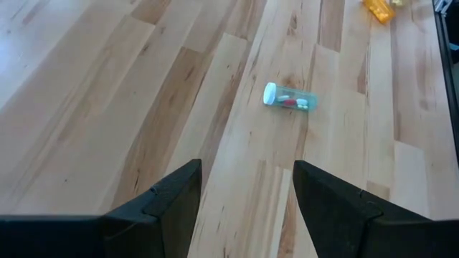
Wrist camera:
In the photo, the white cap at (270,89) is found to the right of the gripper.
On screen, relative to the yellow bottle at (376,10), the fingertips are lower.
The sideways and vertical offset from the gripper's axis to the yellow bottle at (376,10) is 10 inches to the right and 5 inches up.
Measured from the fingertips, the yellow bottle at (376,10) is 17 inches away.
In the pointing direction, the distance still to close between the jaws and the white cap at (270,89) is 7 inches.
